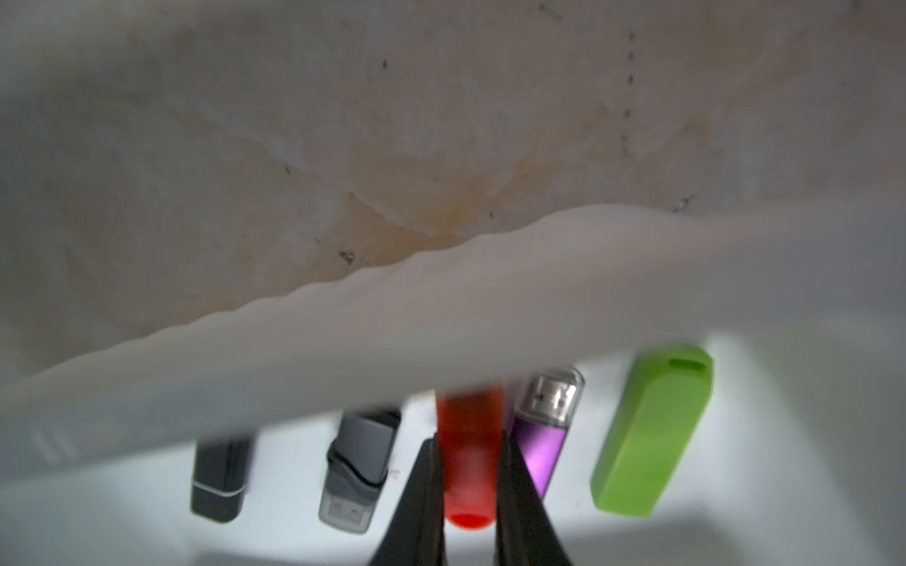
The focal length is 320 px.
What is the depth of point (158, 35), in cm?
7.5
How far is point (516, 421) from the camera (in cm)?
9.6
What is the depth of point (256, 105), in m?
0.079
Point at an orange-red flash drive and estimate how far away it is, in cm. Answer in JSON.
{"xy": [471, 482], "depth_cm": 8.1}
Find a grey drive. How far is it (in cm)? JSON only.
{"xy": [360, 470], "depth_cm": 10.8}
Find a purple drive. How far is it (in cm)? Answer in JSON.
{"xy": [541, 446], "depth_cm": 9.7}
